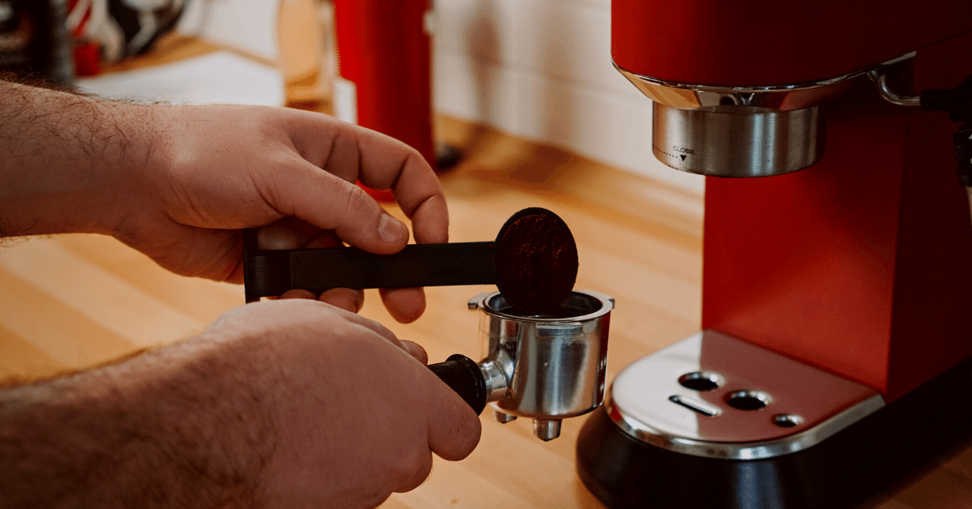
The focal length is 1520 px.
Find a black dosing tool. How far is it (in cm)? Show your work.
Pixel: (500, 263)
Opposite edges: (243, 269), (575, 260)
Size in pixels = sqrt((575 - 243)^2 + (269 - 260)^2) = 332 px
Real size: about 14.8 cm
Depth = focal length * real size / size in pixels = 1520 * 14.8 / 332 = 67.8 cm
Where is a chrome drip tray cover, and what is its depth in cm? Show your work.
Pixel: (733, 400)
Opposite edges: (608, 394), (883, 406)
Size in pixels = sqrt((883 - 608)^2 + (406 - 394)^2) = 275 px
Real size: about 13.1 cm
Depth = focal length * real size / size in pixels = 1520 * 13.1 / 275 = 72.4 cm
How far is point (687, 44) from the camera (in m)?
0.628
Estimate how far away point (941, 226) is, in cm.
70.9
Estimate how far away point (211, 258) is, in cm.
79.7
